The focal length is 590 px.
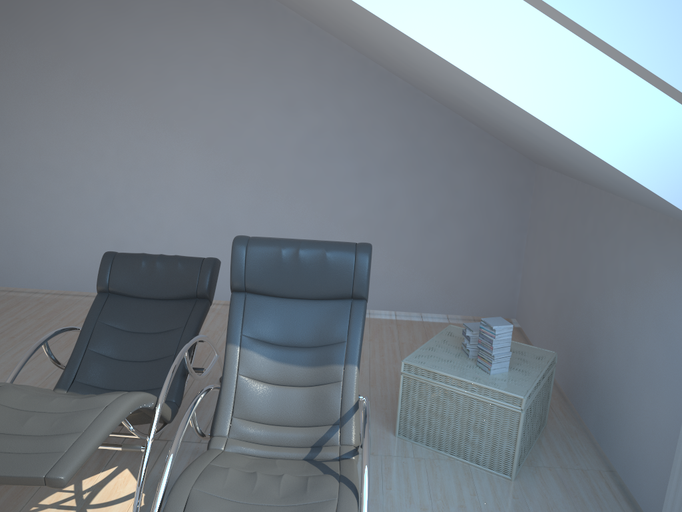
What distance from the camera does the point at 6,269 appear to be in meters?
5.70

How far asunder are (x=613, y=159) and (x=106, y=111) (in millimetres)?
4399

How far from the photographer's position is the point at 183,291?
12.1ft

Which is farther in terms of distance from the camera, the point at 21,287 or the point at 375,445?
the point at 21,287

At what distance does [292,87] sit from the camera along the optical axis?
5.14m

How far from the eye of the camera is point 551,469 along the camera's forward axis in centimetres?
338

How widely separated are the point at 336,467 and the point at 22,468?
1.21 meters

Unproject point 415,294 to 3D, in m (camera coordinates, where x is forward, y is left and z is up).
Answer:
(5.58, -0.71, -0.36)

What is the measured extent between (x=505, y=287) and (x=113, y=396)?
3.91 meters

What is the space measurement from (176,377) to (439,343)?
1.63 metres

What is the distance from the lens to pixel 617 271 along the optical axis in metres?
3.47

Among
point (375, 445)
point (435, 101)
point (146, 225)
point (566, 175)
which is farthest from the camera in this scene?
point (146, 225)

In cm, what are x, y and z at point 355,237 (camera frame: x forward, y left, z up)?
(546, -14, 18)

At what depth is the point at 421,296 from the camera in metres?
5.59

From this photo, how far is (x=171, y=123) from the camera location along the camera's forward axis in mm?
5270

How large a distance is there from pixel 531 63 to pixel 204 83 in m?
3.55

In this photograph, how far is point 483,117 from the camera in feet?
12.5

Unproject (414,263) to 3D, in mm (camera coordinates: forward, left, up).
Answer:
(5504, -686, -65)

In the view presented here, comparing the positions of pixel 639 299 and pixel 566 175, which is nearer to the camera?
pixel 639 299

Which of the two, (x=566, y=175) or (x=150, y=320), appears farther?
(x=566, y=175)

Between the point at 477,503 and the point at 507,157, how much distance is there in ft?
10.3

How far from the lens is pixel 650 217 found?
3.11 m

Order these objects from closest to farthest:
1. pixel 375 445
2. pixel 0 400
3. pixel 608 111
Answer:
pixel 608 111, pixel 0 400, pixel 375 445
